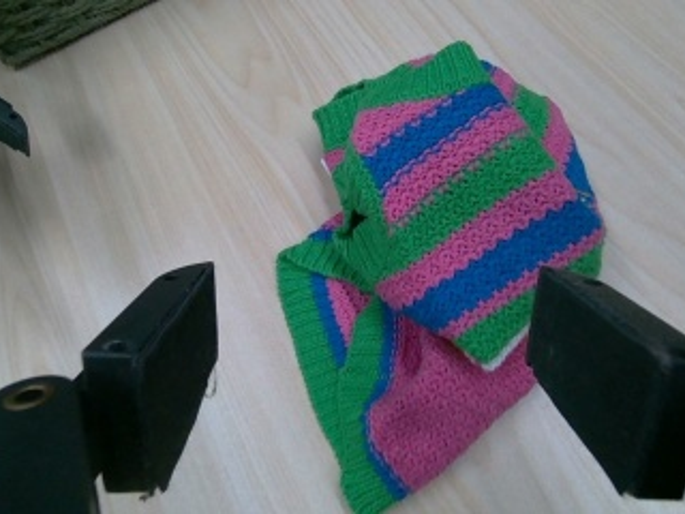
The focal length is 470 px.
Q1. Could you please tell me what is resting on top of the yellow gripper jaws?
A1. The jaws are black, and nothing rests on them.

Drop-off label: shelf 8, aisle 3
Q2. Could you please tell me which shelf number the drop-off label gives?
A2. The drop-off label gives shelf 8.

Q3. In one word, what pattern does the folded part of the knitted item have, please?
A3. Stripes

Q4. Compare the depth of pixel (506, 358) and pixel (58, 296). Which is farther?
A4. pixel (58, 296)

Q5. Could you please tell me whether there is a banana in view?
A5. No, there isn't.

